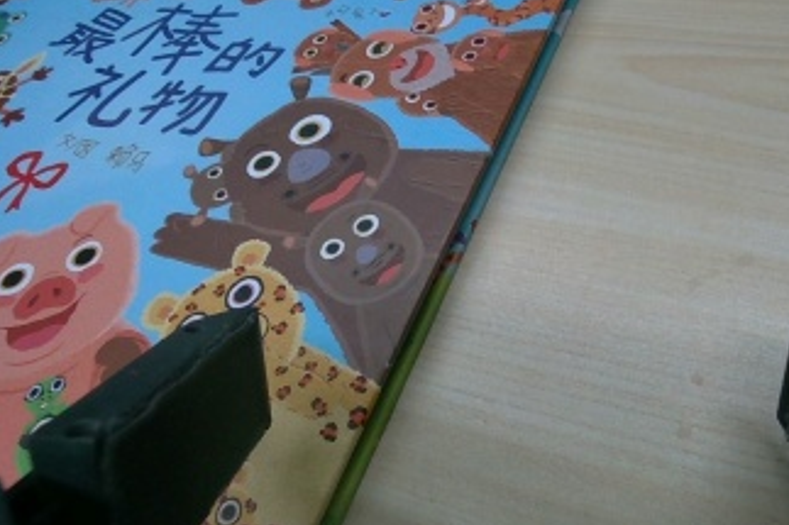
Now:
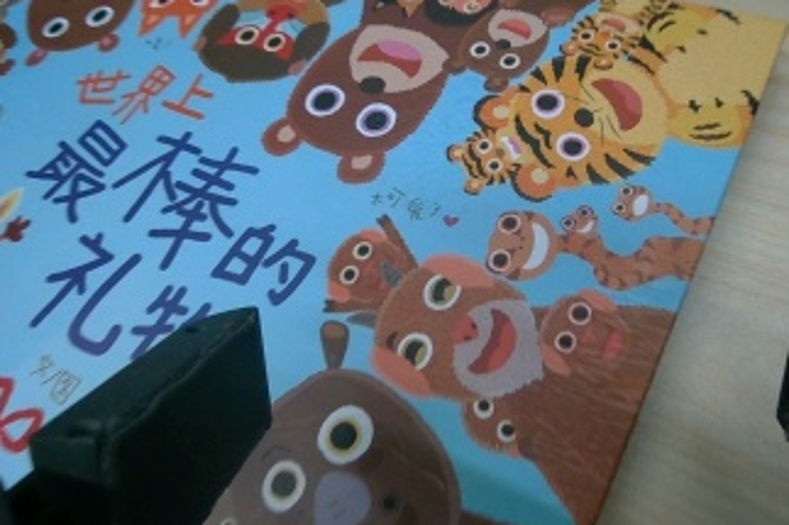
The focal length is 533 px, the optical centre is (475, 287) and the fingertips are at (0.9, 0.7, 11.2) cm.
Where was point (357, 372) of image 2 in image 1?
[318, 98]
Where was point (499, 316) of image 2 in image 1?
[422, 52]
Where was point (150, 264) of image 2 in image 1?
[153, 74]
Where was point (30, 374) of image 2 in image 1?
[56, 146]
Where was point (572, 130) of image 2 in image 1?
out of view
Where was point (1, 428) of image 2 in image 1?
[32, 178]
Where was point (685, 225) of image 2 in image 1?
out of view
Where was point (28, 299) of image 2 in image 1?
[53, 108]
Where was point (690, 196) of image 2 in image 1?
out of view
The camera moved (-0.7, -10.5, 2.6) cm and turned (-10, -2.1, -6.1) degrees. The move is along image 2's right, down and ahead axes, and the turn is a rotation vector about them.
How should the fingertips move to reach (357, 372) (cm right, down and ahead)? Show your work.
Same point in image 1: (318, 98)
Lens distortion: small
Without the rotation = (318, 98) rotated by (10, 2.1, 6.1) degrees = (354, -29)
Disparity in y = -29 - 372 = -401 px
Pixels from centre = -29 - 287 = -316 px
Depth = (focal length × move down - pixels from centre × move ahead) / disparity = (533 × (-10.5) - (-316) × 2.6) / (-401) = (-5596.5 - (-821.6)) / (-401) = -4774.9 / (-401) = 11.9 cm
Right of the camera = (x - centre x) × depth / focal length = (357 - 475) × 11.9 / 533 = -2.6 cm
Down from the camera = (y - centre y) × depth / focal length = (372 - 287) × 11.9 / 533 = 1.9 cm
Offset = (right, down, depth) - fingertips = (-2.6, 1.9, 11.9) - (0.9, 0.7, 11.2) = (-3.5, 1.2, 0.7) cm
Between the fingers? maybe
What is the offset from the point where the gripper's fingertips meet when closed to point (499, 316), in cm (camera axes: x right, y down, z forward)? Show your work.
Same point in image 1: (422, 52)
Lens distortion: small
Without the rotation = (422, 52) rotated by (10, 2.1, 6.1) degrees = (470, -73)
Disparity in y = -73 - 316 = -389 px
Pixels from centre = -73 - 287 = -360 px
Depth = (focal length × move down - pixels from centre × move ahead) / disparity = (533 × (-10.5) - (-360) × 2.6) / (-389) = (-5596.5 - (-936)) / (-389) = -4660.5 / (-389) = 12.0 cm
Right of the camera = (x - centre x) × depth / focal length = (499 - 475) × 12.0 / 533 = 0.5 cm
Down from the camera = (y - centre y) × depth / focal length = (316 - 287) × 12.0 / 533 = 0.7 cm
Offset = (right, down, depth) - fingertips = (0.5, 0.7, 12.0) - (0.9, 0.7, 11.2) = (-0.4, 0.0, 0.8) cm
Between the fingers? maybe
